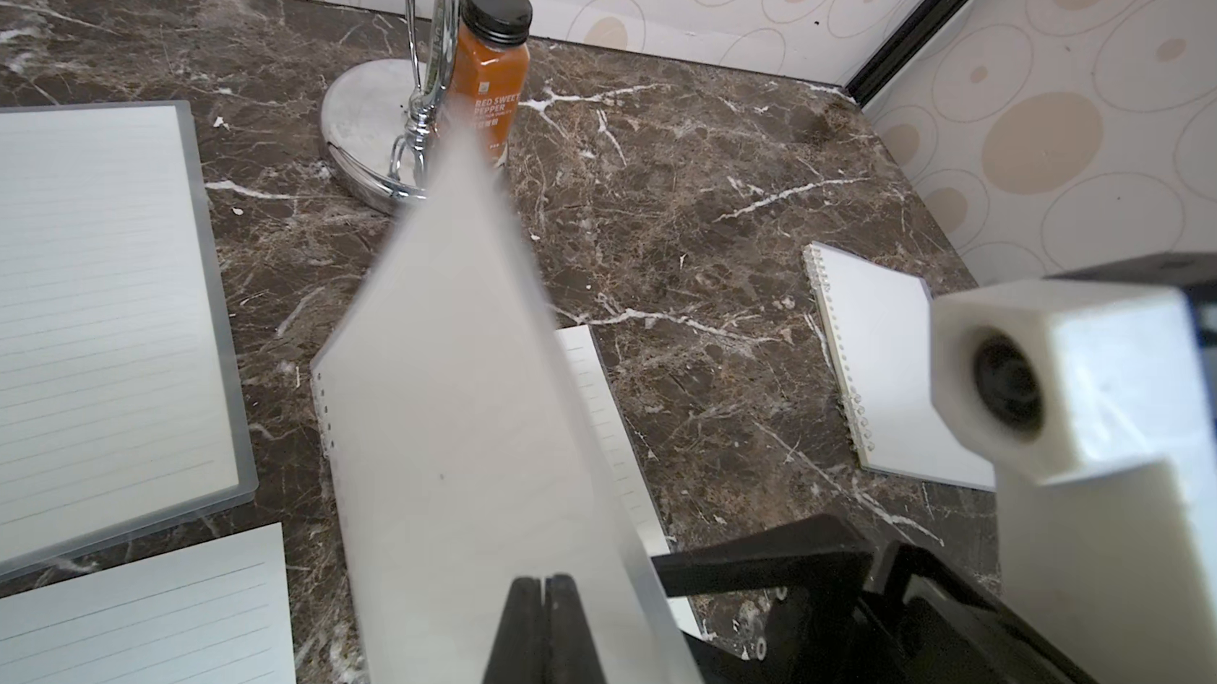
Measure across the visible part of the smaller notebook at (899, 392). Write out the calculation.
Physical size ≈ 20.9 cm
Edges: (849, 254), (931, 479)
Size in pixels = √((931 − 849)² + (479 − 254)²) = 239 px
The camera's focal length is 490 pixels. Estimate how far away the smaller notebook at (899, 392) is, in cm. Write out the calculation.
Depth = focal length × physical size / size in pixels = 490 × 20.9 / 239 = 42.8 cm
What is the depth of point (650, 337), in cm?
37.6
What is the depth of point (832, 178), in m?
0.567
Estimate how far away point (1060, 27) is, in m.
0.542
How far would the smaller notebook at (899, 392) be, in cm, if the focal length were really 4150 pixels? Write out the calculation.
Depth = focal length × physical size / size in pixels = 4150 × 20.9 / 239 = 362.9 cm
